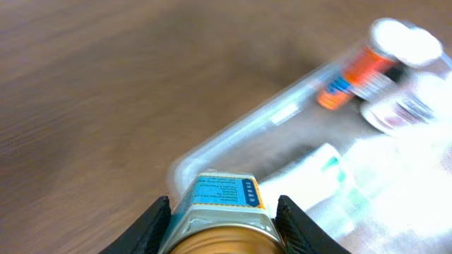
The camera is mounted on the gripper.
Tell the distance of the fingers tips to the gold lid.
around 29 mm

